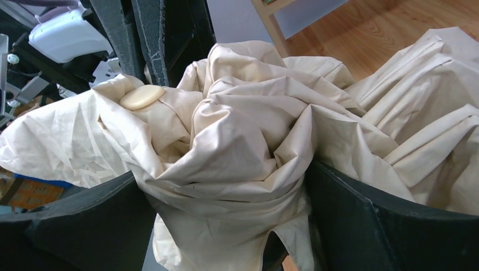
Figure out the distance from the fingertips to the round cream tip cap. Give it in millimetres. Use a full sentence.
The round cream tip cap sits 69 millimeters from the gripper's fingertips.

